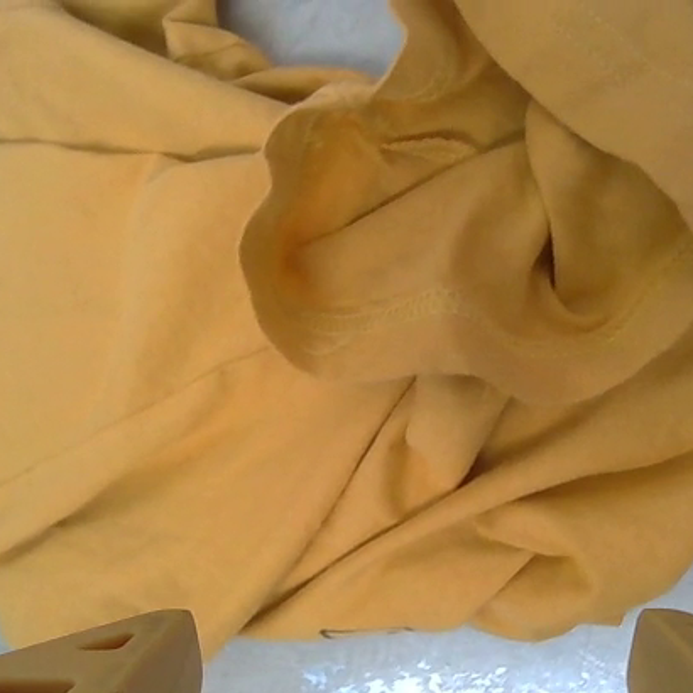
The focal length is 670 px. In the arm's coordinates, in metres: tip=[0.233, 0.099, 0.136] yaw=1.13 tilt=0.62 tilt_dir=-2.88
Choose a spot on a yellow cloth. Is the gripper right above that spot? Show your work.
Yellow cloth: pixel (450, 342)
Going straight down, the gripper lands at: (564, 523)
Offset right in the picture ≈ -0.019 m
Offset up in the picture ≈ 0.047 m
Picture right, in the arm's axes = (cos(yaw), sin(yaw)) = (cos(1.13), sin(1.13)) = (0.427, 0.904)
Picture up, in the arm's axes = (-sin(yaw), cos(yaw)) = (-0.904, 0.427)
Move = offset right × picture right + offset up × picture up = -0.019 × (0.427, 0.904) + 0.047 × (-0.904, 0.427) = (-0.051, 0.003) m
Goal = tip + move = (0.233, 0.099) + (-0.051, 0.003) = (0.182, 0.102) m
Length of the move = √((-0.051)² + 0.003²) = 0.051 m
Lined up (within 0.02 m)? 0.051 ≥ 0.02, so no
